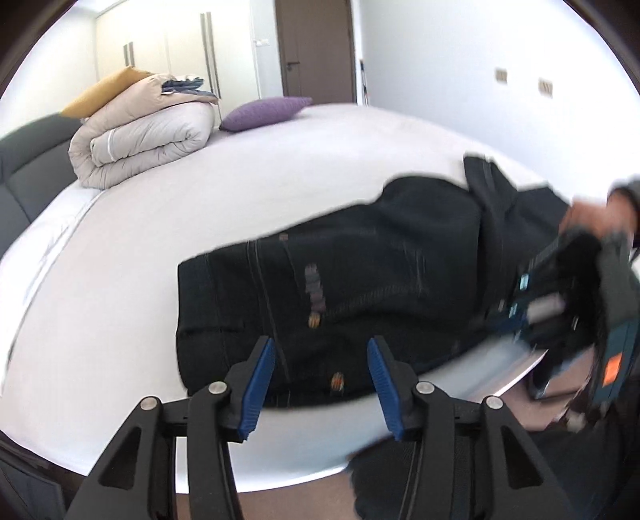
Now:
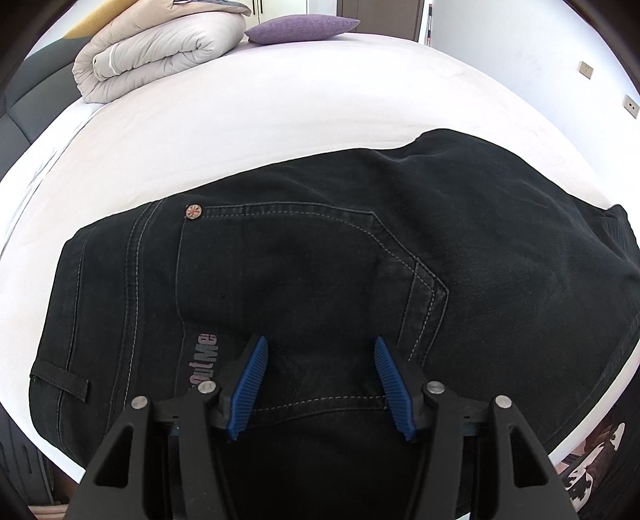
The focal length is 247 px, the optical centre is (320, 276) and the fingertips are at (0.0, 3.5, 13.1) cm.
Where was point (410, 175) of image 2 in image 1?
[395, 215]
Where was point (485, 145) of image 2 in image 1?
[428, 180]
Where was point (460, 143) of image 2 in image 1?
[413, 183]
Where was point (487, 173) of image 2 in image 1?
[440, 199]
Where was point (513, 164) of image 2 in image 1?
[452, 188]
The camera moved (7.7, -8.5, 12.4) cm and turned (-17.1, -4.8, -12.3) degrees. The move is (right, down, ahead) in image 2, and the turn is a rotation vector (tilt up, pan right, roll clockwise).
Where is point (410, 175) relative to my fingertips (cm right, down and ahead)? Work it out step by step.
Match in image 1: (395, 215)
Lens distortion: too large to triangulate
Estimated depth ≈ 15.3 cm
Right of the camera ≈ 6.2 cm
Down from the camera ≈ -7.1 cm
From the fingertips = (right, down, depth) - fingertips = (6.2, -7.1, 15.3) - (0.0, 3.5, 13.1) = (6.2, -10.6, 2.2) cm
If I closed now, would that point be between the fingertips? no
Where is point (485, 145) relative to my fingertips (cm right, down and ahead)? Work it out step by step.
Match in image 1: (428, 180)
Lens distortion: too large to triangulate
Estimated depth ≈ 18.4 cm
Right of the camera ≈ 17.0 cm
Down from the camera ≈ -13.5 cm
From the fingertips = (right, down, depth) - fingertips = (17.0, -13.5, 18.4) - (0.0, 3.5, 13.1) = (17.0, -17.0, 5.3) cm
If I closed now, would that point be between the fingertips? no
